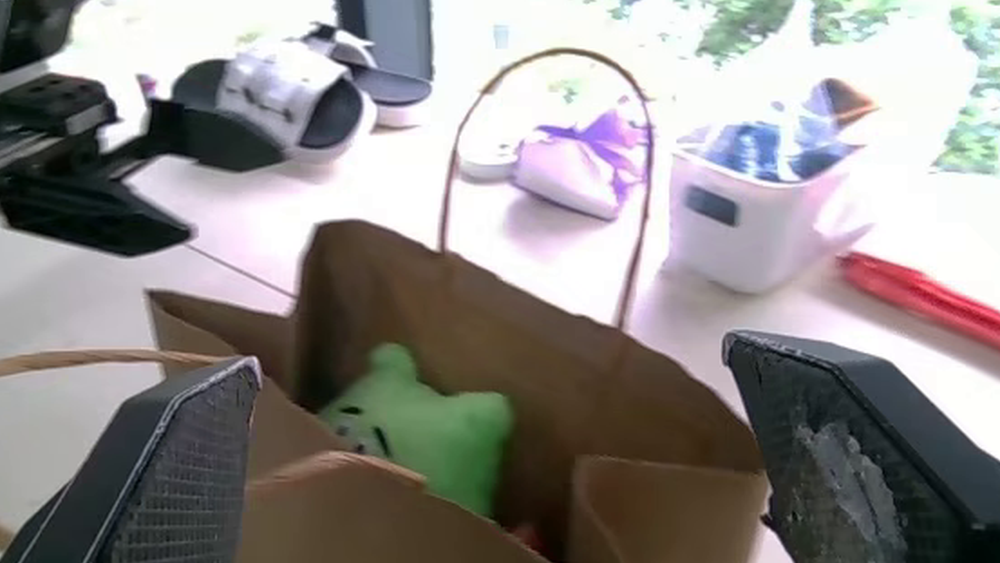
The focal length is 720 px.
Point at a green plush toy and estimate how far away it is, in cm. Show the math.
Position in the image: (391, 417)
Opposite edges: (352, 387), (499, 459)
Size in the image = √((499 − 352)² + (459 − 387)²) = 164 px
Actual size ≈ 6.5 cm
Depth = focal length × actual size ÷ size in the image = 720 × 6.5 ÷ 164 = 28.5 cm
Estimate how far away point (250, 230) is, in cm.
57.2
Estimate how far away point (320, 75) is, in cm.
67.5
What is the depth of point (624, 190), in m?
0.588
